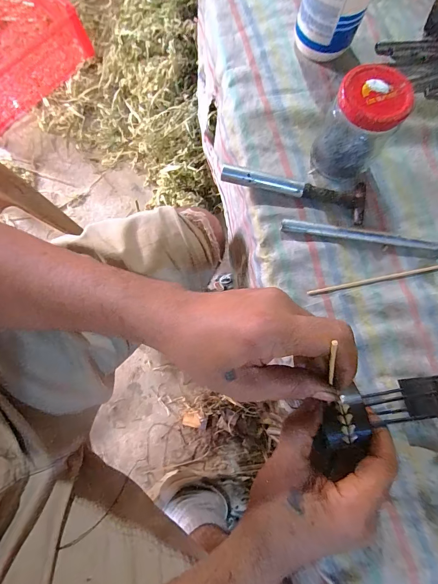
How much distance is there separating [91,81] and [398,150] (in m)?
0.964

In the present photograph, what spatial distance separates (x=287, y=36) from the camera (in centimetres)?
39.4

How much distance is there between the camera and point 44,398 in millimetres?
347

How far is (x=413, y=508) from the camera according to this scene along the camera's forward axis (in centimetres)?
28.0

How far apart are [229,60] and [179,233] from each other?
23.1 centimetres

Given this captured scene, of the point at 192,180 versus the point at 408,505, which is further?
the point at 192,180

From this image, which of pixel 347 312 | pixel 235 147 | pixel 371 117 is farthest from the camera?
pixel 235 147

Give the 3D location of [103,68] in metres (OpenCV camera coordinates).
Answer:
(-0.347, -0.670, 0.935)

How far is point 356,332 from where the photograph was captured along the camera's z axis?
12.27 inches

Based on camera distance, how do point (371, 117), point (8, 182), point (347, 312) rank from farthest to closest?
point (8, 182), point (347, 312), point (371, 117)

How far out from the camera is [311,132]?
360mm

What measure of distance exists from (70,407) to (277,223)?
1.053ft

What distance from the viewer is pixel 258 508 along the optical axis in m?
0.225

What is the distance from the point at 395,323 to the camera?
31.6cm

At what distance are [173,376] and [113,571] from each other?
0.530 meters

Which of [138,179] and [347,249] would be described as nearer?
[347,249]

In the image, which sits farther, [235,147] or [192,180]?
[192,180]

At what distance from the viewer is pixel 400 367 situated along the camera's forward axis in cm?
30.7

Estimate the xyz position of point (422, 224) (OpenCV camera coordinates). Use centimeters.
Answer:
(22.3, -7.4, 34.2)

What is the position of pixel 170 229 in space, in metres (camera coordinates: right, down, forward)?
(-0.056, -0.072, 0.361)

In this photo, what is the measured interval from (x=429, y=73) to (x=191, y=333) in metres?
0.444

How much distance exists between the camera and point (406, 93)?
269 mm

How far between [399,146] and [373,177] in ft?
0.197
